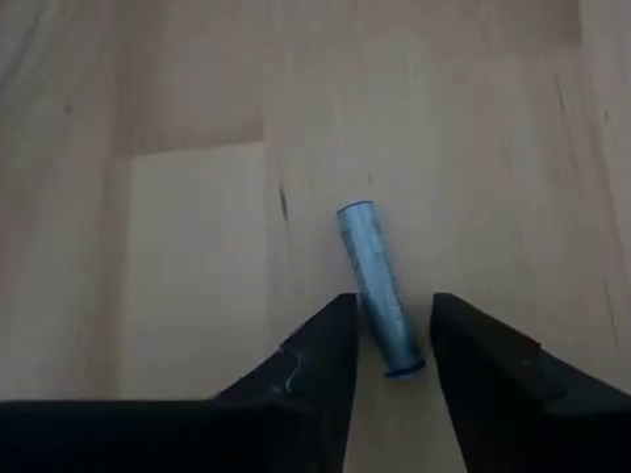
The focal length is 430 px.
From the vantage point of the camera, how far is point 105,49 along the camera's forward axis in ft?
0.45

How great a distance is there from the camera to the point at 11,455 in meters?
0.04

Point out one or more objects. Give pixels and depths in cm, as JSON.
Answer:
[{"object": "pale battery", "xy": [377, 285], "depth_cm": 10.2}, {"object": "tabletop", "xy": [124, 197], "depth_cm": 12.6}]

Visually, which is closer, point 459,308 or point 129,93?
point 459,308

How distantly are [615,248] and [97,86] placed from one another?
0.15 m

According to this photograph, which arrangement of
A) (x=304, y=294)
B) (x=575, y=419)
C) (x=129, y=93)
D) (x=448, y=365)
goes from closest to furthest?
(x=575, y=419)
(x=448, y=365)
(x=304, y=294)
(x=129, y=93)

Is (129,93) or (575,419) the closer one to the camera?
(575,419)

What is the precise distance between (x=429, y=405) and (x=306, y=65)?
0.323 feet

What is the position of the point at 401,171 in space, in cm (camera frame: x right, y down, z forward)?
(2.3, -1.7, 11.4)

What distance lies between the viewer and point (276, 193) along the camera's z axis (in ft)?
0.39

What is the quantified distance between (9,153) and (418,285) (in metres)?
0.13

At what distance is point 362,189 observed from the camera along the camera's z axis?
115mm

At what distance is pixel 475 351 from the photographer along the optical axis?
0.242ft

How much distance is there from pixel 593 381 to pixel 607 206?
62 mm

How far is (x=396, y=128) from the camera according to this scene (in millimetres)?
117

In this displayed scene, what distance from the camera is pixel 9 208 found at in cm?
13.2

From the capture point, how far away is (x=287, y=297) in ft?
0.37

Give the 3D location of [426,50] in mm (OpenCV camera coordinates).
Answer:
(32, -53, 120)
